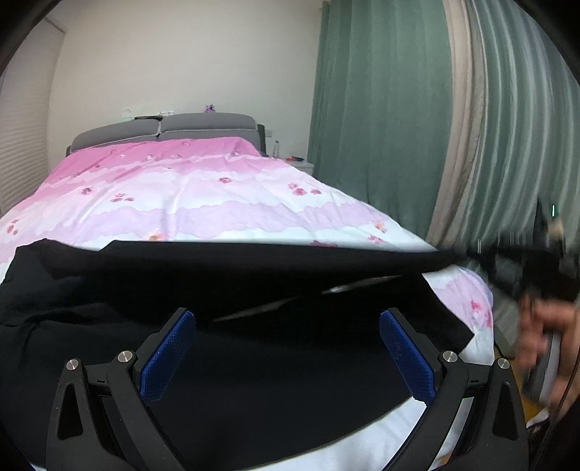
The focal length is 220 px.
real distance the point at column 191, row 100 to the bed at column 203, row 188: 170.5 cm
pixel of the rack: Not in this picture
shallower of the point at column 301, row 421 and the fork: No fork visible
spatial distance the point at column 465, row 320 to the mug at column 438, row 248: No mug visible
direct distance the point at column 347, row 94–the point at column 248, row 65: 103.8 cm
